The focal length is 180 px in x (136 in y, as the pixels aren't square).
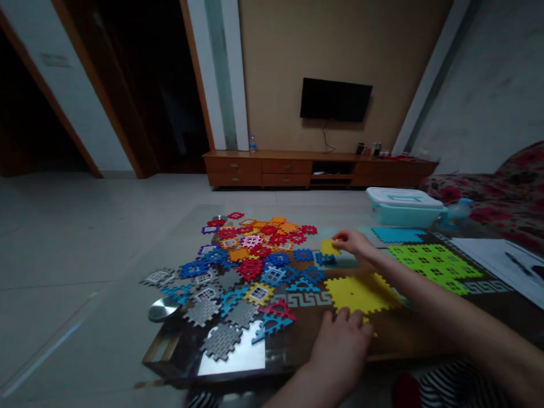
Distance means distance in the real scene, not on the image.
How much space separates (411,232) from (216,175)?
1753 millimetres

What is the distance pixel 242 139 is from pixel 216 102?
455 millimetres

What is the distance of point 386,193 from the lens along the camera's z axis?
0.65 metres

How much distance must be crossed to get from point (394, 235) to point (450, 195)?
82.5 cm

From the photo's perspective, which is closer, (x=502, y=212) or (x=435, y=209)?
(x=435, y=209)

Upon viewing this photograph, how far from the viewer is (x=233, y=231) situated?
0.62 m

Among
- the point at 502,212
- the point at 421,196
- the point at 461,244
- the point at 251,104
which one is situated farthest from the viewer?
the point at 251,104

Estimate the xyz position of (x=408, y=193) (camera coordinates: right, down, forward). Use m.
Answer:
(0.555, -0.054, 0.652)

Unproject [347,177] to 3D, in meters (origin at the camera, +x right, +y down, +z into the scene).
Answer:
(0.850, -0.399, 1.900)

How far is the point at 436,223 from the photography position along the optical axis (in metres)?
0.61

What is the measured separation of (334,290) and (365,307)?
0.07 m

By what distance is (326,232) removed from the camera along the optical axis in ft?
2.01

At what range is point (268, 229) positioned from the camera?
2.025ft

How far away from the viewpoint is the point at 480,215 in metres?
0.85

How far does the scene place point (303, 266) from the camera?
0.46 metres

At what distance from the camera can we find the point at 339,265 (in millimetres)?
461

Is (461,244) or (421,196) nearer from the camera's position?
(461,244)

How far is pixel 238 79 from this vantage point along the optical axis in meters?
1.62

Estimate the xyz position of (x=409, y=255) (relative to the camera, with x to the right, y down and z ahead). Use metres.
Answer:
(0.409, 0.205, 0.483)

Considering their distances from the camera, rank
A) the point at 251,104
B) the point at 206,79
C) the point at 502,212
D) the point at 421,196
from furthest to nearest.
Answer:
the point at 251,104 > the point at 206,79 > the point at 502,212 > the point at 421,196

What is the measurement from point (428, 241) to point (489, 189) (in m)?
1.11

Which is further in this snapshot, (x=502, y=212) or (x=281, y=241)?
(x=502, y=212)

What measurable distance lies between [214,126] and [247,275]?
6.518ft
